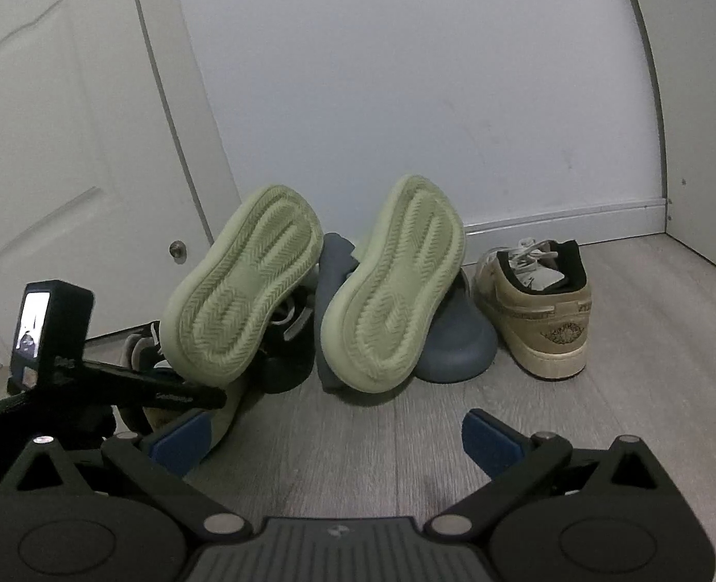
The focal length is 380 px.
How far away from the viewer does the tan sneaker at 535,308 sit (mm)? The camera is 343 millimeters from the tan sneaker at 535,308.
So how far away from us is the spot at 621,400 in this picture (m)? I'd estimate 0.291 meters.
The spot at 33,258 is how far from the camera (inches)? Around 26.0 inches.
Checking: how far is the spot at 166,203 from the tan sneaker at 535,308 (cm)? I get 57.0 centimeters.
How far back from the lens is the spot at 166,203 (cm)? Estimated at 59.2 centimeters.
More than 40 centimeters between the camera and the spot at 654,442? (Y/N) N.
